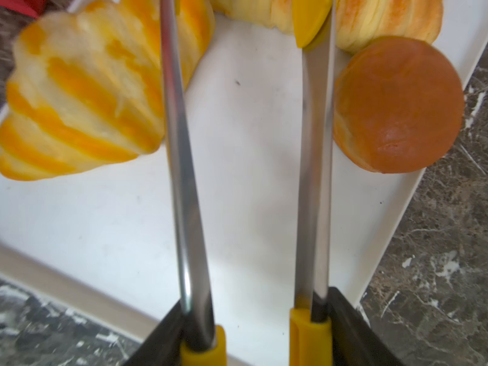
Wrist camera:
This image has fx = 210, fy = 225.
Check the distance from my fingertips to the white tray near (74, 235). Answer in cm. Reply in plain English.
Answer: Estimated at 13.8 centimeters.
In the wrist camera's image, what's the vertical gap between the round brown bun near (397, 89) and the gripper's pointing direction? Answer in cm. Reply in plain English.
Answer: Move 7.9 centimeters up.
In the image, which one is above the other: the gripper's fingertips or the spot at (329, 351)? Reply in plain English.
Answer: The gripper's fingertips appear above the spot at (329, 351) in the image.
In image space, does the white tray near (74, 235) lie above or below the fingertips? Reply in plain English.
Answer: In the shot, the white tray near (74, 235) is above the fingertips.
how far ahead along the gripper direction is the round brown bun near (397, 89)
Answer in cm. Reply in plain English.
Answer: 8.4 centimeters or so.
